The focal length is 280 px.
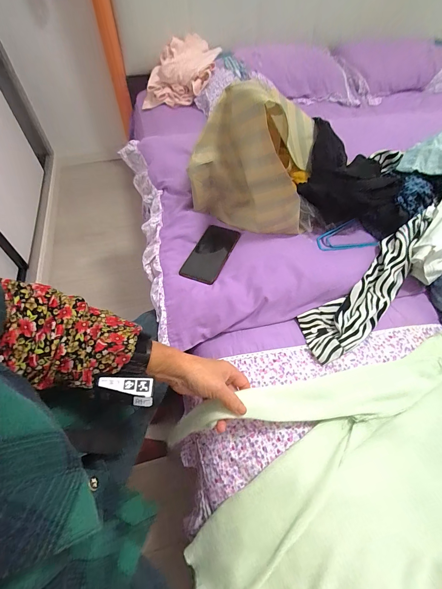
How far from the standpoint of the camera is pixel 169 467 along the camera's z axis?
0.838 metres

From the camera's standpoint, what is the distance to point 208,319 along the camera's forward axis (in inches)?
20.24

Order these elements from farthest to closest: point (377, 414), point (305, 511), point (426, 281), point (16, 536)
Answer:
point (426, 281)
point (377, 414)
point (305, 511)
point (16, 536)

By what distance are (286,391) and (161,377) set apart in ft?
0.645

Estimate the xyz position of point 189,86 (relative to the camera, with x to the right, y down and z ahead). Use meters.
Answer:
(-0.133, -0.879, 1.178)

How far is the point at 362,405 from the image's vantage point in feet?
1.429

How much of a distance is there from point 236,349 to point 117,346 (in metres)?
0.252

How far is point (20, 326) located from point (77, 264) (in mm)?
1007

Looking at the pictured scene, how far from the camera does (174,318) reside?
0.517m

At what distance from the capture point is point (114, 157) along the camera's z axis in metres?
1.629

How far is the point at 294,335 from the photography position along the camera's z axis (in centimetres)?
53.3

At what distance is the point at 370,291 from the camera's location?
0.552 m

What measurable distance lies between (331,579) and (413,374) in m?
0.307

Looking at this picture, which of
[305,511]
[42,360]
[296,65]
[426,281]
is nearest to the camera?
[42,360]

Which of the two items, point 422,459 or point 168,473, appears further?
point 168,473

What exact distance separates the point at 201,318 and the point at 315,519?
0.331 metres

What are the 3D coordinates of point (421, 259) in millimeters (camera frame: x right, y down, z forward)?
(393, -69, 547)

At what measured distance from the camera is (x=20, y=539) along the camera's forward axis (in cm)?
12.1

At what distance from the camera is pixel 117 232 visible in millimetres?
1380

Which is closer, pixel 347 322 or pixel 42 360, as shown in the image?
pixel 42 360

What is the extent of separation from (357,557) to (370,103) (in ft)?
5.182

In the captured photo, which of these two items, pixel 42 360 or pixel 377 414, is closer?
pixel 42 360

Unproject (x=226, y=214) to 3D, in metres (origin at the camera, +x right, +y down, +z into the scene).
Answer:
(0.015, -0.200, 0.700)
